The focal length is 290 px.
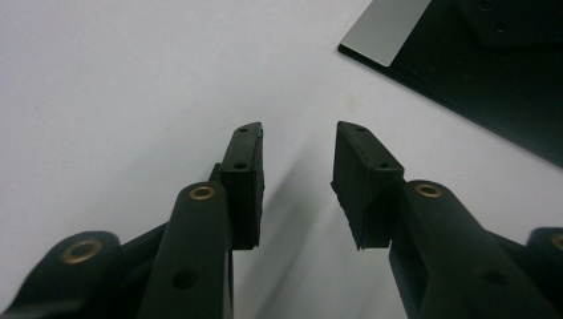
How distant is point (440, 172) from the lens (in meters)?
0.134

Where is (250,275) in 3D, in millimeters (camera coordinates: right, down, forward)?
(-12, 44, 110)

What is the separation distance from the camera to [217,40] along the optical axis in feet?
0.528

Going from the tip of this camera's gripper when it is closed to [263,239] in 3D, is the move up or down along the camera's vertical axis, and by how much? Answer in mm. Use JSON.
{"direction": "down", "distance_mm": 37}

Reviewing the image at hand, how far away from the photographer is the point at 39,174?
12.1 centimetres

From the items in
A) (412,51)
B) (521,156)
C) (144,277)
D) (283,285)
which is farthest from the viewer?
(412,51)

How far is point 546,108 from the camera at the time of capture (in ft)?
0.490

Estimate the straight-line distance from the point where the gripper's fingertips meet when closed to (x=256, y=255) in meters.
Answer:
0.045

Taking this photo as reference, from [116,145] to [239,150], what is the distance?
7.5cm

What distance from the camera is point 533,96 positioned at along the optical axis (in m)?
0.152

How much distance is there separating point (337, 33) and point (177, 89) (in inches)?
3.83

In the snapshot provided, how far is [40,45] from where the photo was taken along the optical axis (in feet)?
0.495

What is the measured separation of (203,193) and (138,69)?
4.15 inches

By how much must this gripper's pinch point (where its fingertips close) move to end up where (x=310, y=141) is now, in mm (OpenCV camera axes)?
(9, -4, 29)

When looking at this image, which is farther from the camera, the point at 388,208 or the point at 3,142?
the point at 3,142

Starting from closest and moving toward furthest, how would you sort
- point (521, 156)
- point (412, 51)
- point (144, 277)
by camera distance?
point (144, 277)
point (521, 156)
point (412, 51)

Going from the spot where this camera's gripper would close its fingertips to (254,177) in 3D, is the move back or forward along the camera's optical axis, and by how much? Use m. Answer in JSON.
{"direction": "back", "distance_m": 0.028}

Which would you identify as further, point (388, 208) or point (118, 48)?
point (118, 48)

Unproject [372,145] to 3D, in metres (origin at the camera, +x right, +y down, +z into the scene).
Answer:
(0.028, -0.004, 0.088)

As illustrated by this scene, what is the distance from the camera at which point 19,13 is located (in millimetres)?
159

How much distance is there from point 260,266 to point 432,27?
16.8 centimetres

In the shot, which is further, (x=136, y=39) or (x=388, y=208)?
(x=136, y=39)

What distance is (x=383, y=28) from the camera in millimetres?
172

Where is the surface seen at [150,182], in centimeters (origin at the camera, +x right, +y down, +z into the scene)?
(-5.6, 1.0, 12.3)

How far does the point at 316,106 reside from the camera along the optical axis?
14.6 centimetres

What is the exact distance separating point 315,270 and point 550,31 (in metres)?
0.189

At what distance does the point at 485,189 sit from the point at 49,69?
0.220 meters
